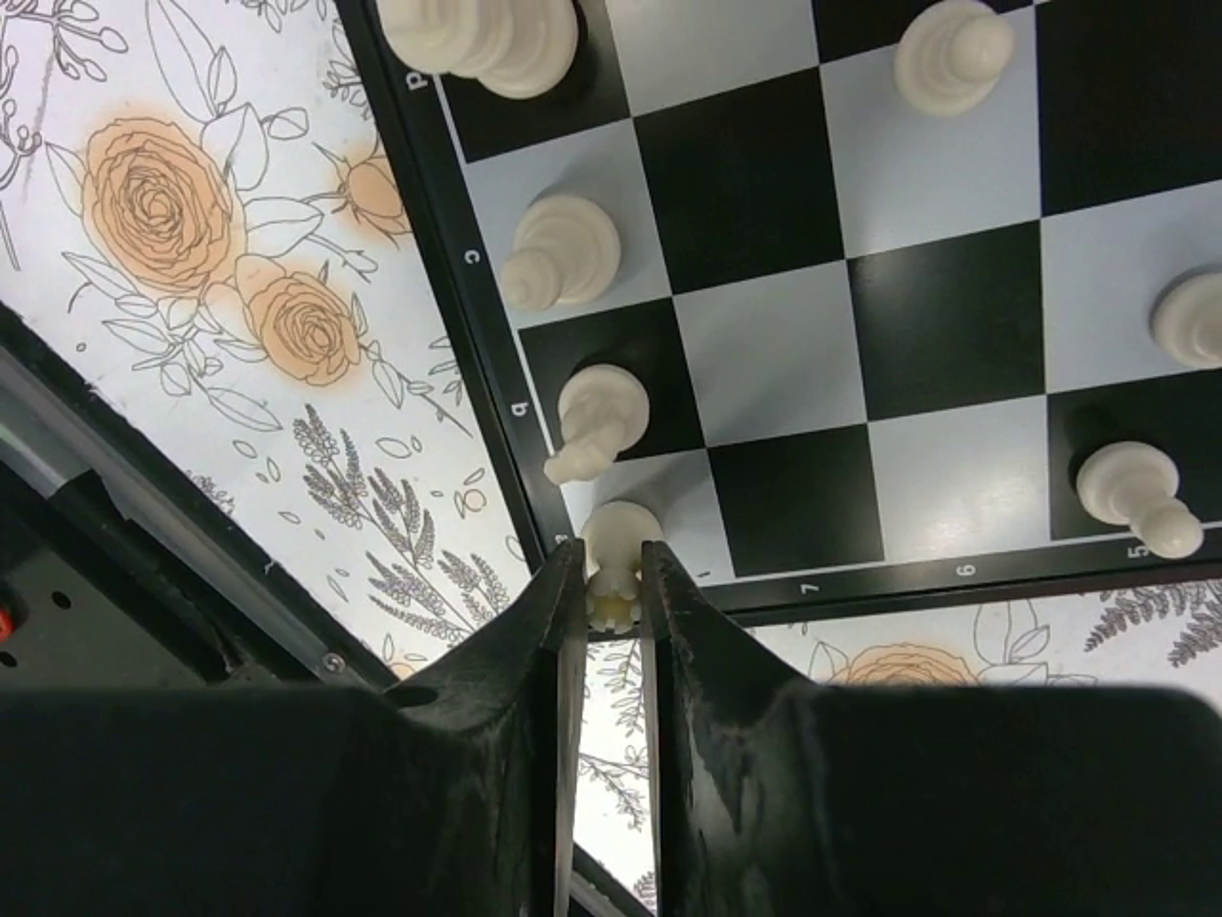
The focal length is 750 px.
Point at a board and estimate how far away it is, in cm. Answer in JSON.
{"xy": [875, 306], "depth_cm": 13.4}
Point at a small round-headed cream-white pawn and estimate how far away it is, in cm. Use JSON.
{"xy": [1186, 323], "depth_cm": 12.1}
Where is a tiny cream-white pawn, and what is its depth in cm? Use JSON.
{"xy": [1131, 478], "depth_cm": 13.2}
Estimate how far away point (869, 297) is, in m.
0.133
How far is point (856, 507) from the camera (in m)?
0.152
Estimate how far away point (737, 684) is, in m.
0.078
